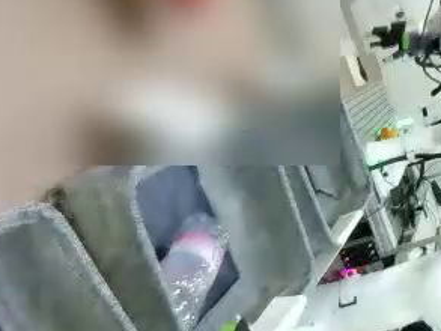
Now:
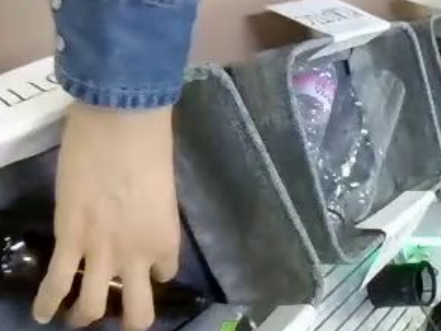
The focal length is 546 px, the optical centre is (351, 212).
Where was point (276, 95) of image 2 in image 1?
[120, 225]
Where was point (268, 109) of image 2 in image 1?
[112, 241]
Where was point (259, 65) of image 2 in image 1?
[96, 189]
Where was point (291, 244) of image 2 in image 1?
out of view
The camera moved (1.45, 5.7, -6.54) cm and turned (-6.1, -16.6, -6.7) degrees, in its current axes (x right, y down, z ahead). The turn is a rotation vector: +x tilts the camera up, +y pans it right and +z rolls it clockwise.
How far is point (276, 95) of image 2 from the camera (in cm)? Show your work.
Same point in image 1: (120, 225)
Lens distortion: too large to triangulate
Depth by eye ≈ 46.7 cm
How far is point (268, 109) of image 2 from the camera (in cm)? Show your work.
Same point in image 1: (112, 241)
Lens distortion: too large to triangulate
Depth by eye ≈ 47.6 cm
